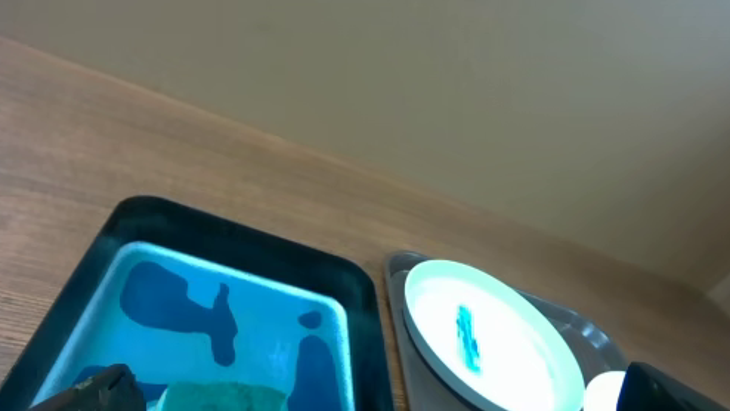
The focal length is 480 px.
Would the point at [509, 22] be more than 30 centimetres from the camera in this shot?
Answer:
Yes.
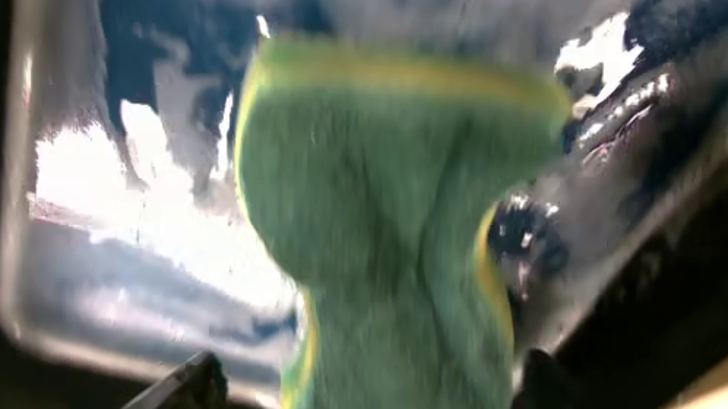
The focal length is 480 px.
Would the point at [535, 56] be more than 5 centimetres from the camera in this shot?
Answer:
Yes.
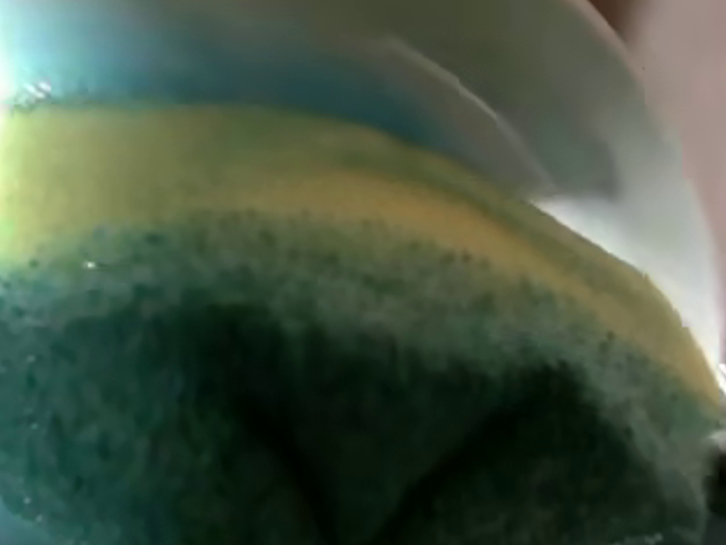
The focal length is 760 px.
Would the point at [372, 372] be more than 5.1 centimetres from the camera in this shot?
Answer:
Yes.
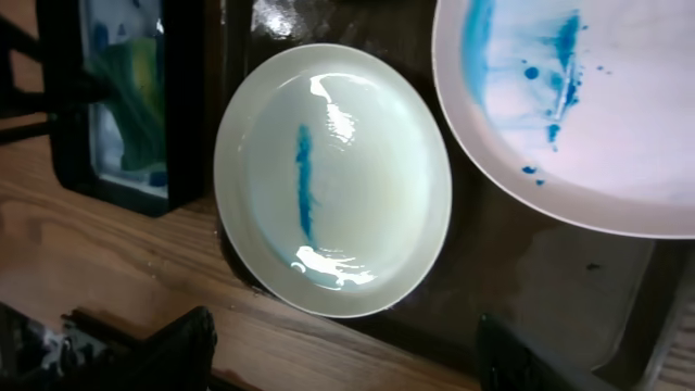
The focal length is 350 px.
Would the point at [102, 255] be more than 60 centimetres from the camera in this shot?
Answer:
No.
